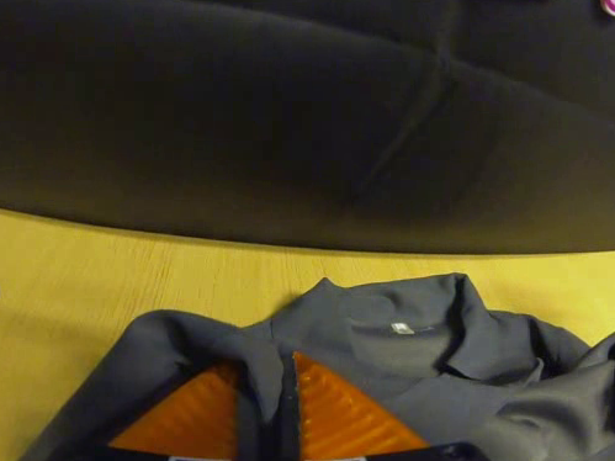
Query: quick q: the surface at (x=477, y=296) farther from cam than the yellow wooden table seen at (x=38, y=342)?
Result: yep
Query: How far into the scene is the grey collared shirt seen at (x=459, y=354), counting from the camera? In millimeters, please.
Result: 312mm
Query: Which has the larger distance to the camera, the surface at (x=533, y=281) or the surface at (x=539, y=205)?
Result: the surface at (x=533, y=281)
